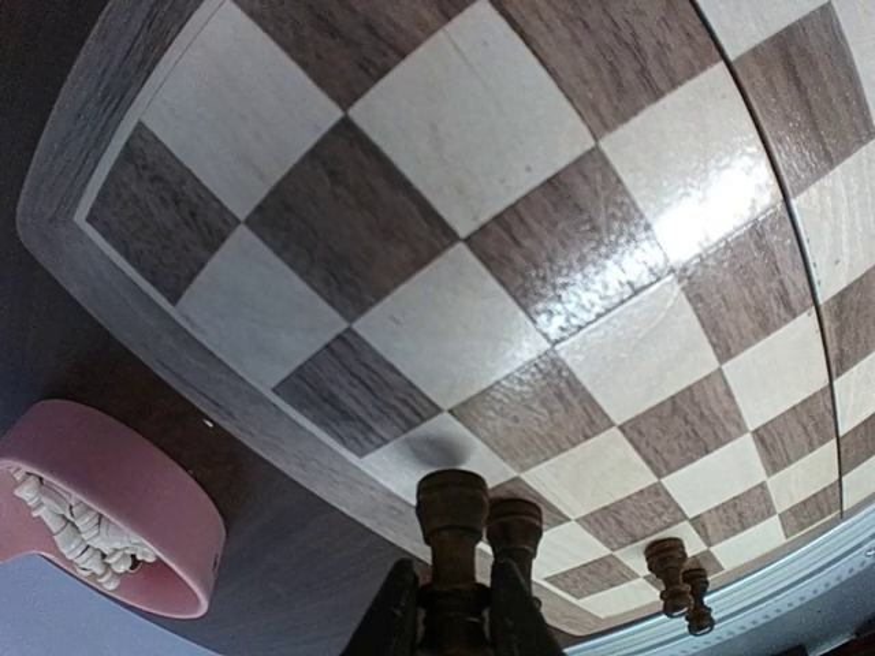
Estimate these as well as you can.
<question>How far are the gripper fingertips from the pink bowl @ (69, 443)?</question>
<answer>0.154 meters from the fingertips.</answer>
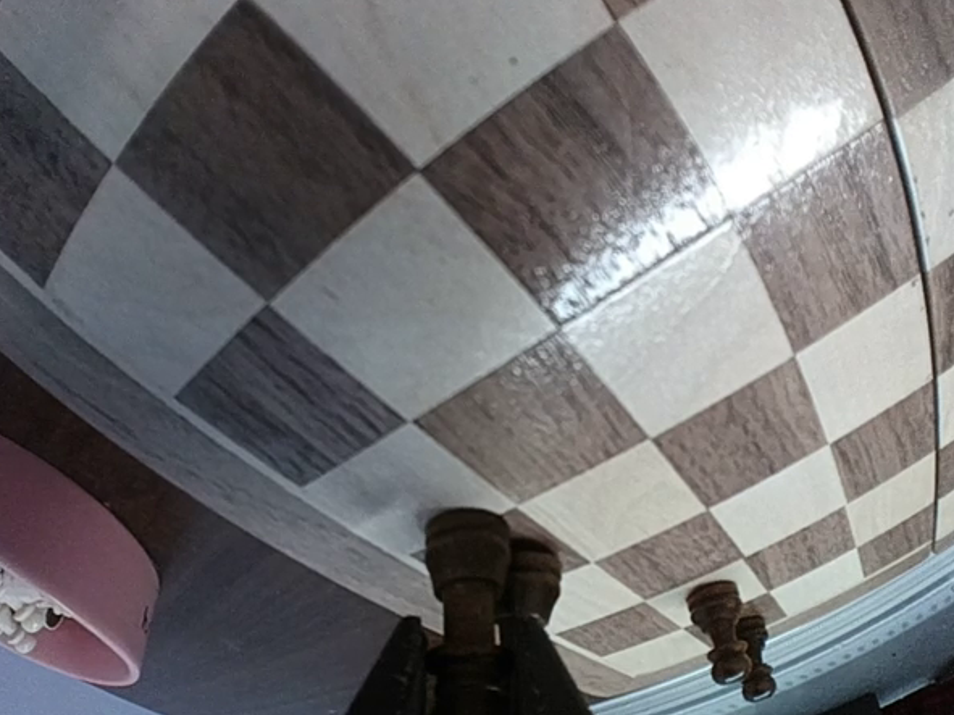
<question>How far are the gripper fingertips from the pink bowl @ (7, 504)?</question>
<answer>0.141 meters from the fingertips.</answer>
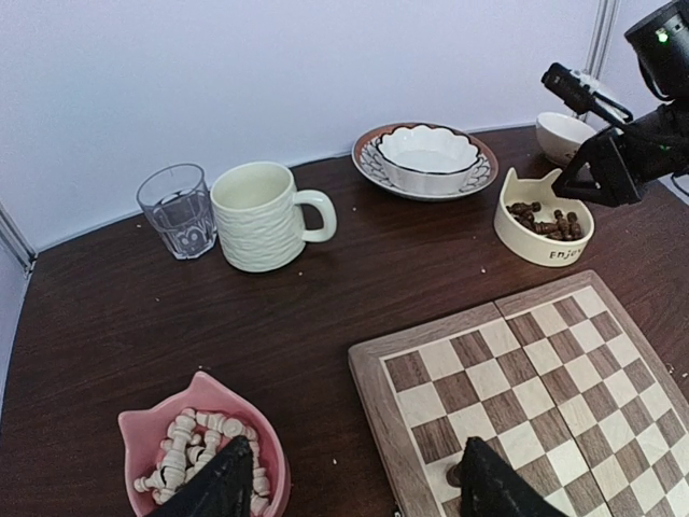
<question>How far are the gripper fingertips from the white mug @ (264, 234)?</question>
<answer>0.289 meters from the fingertips.</answer>
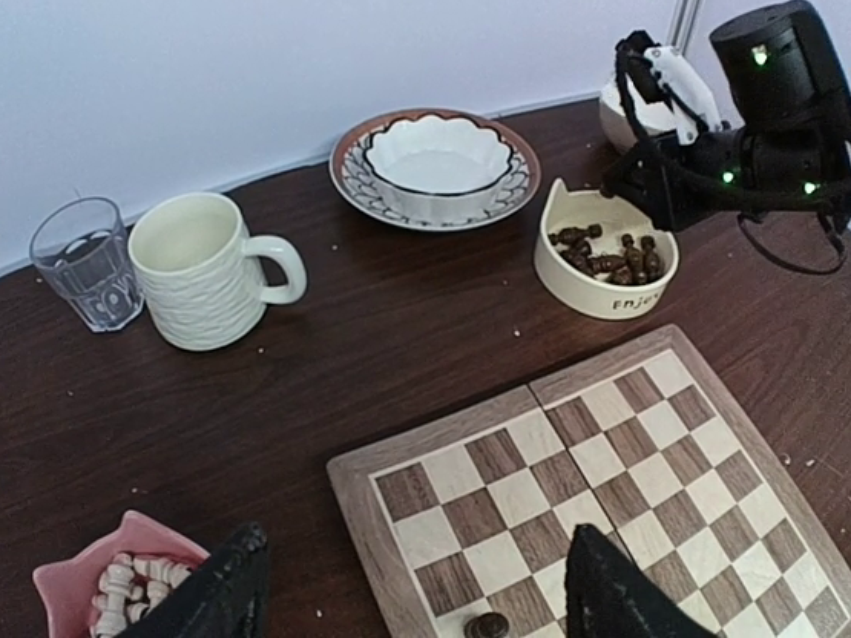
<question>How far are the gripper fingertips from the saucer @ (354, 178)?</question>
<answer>0.413 meters from the fingertips.</answer>
